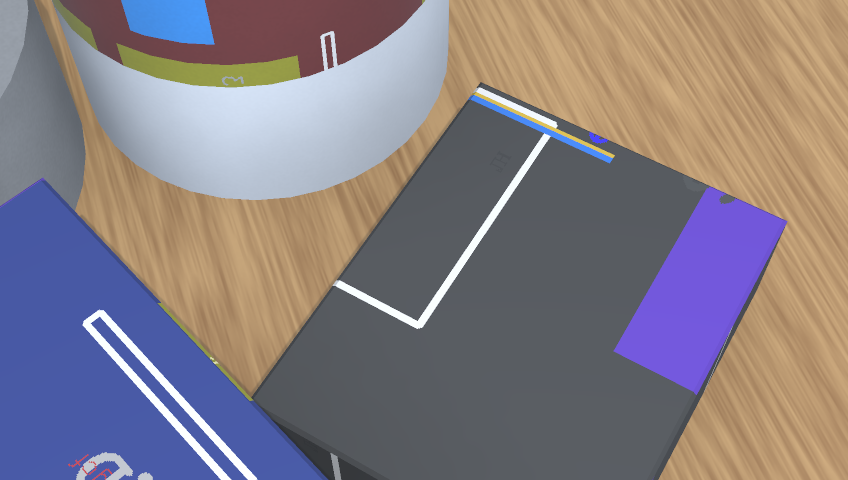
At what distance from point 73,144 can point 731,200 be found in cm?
14.2

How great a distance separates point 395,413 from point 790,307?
0.312 feet

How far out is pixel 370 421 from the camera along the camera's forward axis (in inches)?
8.66

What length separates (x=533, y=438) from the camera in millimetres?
218

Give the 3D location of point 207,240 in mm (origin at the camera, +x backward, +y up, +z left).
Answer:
(-274, 0, 48)

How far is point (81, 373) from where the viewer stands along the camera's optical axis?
192 mm

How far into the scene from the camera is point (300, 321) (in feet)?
0.864

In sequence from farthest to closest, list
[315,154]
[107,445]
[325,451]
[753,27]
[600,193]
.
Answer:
[753,27] → [315,154] → [600,193] → [325,451] → [107,445]

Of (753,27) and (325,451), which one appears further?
(753,27)

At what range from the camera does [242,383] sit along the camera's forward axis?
0.839 ft

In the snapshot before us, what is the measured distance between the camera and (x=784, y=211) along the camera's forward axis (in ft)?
0.910

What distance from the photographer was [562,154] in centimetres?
25.0

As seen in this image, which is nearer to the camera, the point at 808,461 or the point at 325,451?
the point at 325,451

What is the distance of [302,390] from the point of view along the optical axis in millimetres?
223

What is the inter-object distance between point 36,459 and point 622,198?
12.1 centimetres

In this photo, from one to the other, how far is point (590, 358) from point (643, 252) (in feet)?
0.083

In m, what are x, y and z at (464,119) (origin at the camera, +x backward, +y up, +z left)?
(-0.255, 0.025, -0.008)
